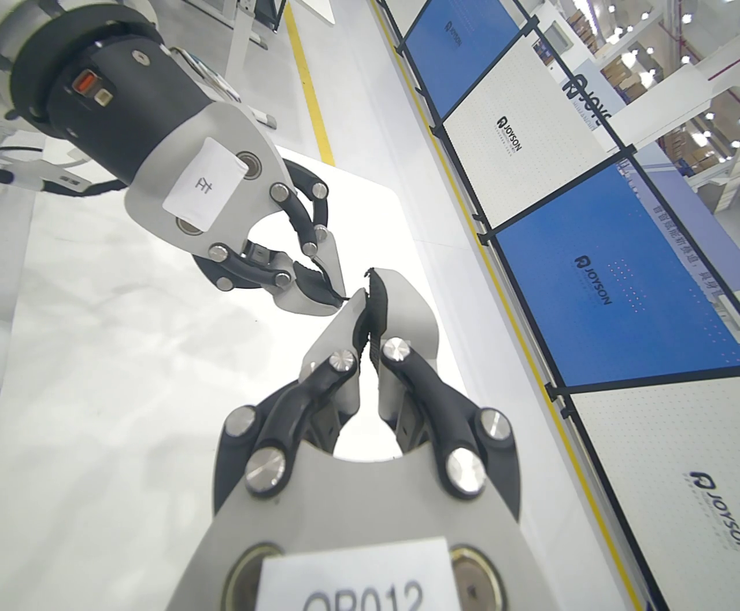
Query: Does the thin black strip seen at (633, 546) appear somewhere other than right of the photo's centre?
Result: No.
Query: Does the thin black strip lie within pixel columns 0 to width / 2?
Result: No.
